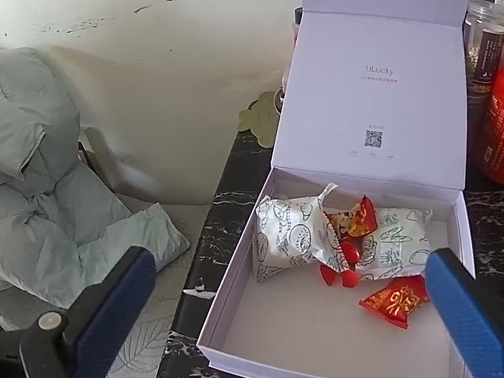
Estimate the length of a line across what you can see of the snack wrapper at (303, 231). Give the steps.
True size ≈ 7.9 cm
Opposite edges: (253, 238), (333, 227)
Apparent size = sqrt((333 - 253)^2 + (238 - 227)^2) = 81 px
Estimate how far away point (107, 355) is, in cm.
6.9
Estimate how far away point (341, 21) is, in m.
0.437
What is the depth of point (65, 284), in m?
0.505
